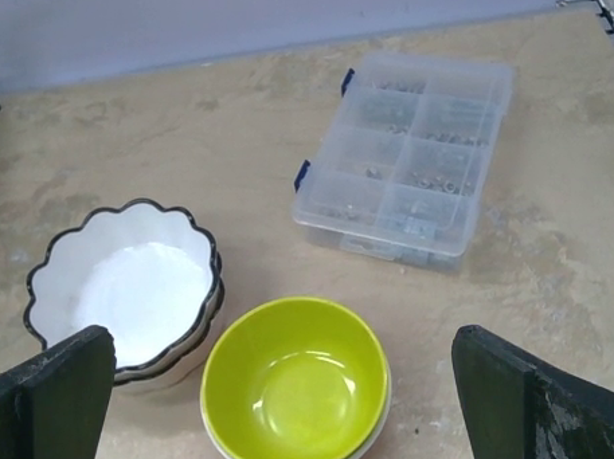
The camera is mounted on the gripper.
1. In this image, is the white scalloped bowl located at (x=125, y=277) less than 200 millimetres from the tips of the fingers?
Nope
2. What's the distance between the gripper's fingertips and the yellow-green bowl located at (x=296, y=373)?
9.9 inches
